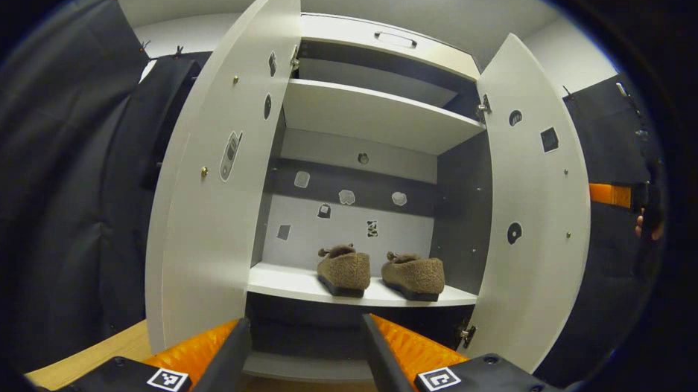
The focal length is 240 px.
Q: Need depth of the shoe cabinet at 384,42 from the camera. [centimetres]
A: Roughly 47.8 centimeters.
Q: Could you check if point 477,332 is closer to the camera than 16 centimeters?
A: No.
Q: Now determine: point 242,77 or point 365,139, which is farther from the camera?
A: Point 365,139.
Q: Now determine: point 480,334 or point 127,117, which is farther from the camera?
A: Point 127,117.
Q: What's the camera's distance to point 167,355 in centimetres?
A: Roughly 6.1 centimeters.
